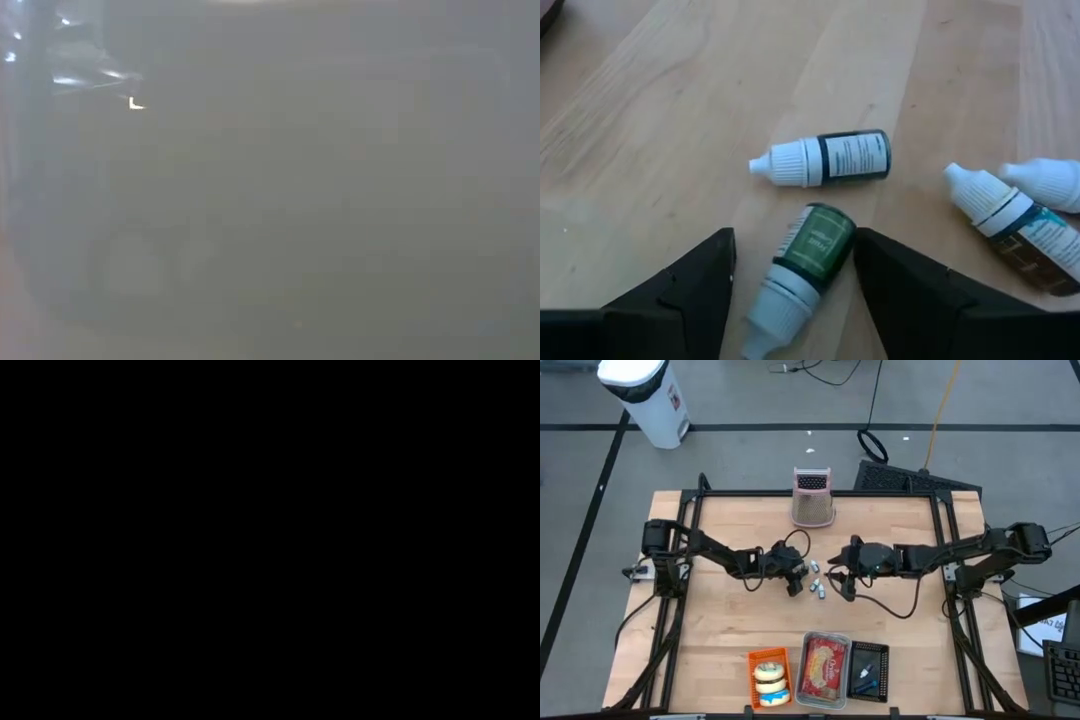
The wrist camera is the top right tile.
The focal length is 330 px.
Straight-line range from the fingertips to the small green dropper bottle located at 802,259: 15mm.
